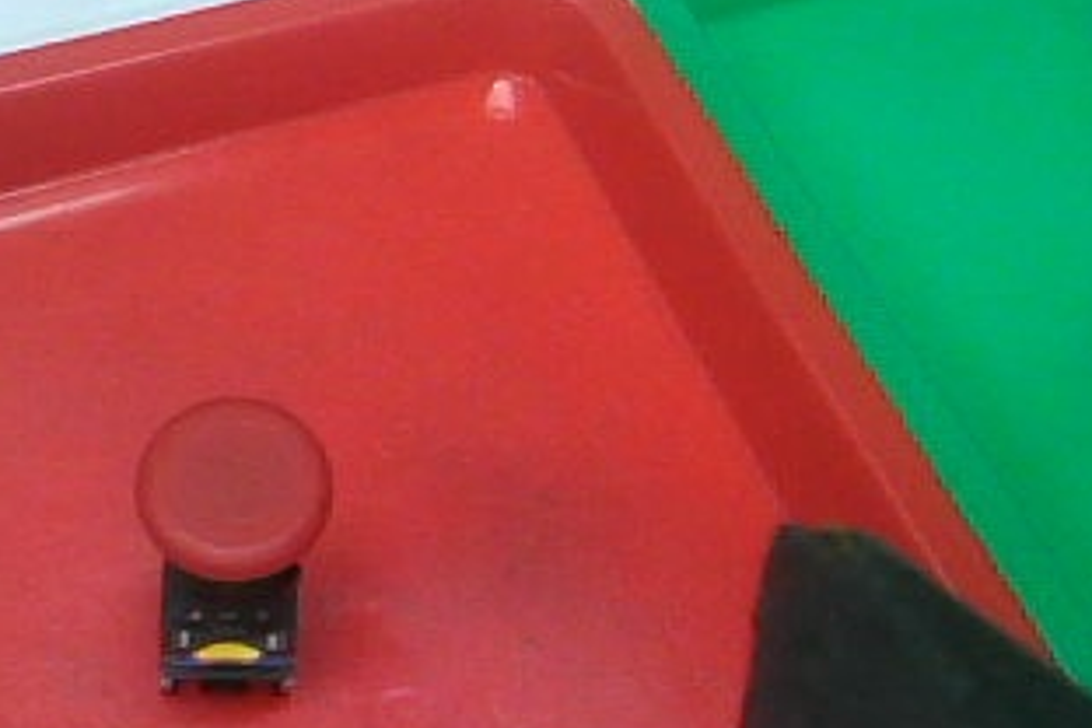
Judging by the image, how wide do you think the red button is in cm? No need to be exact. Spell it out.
four centimetres
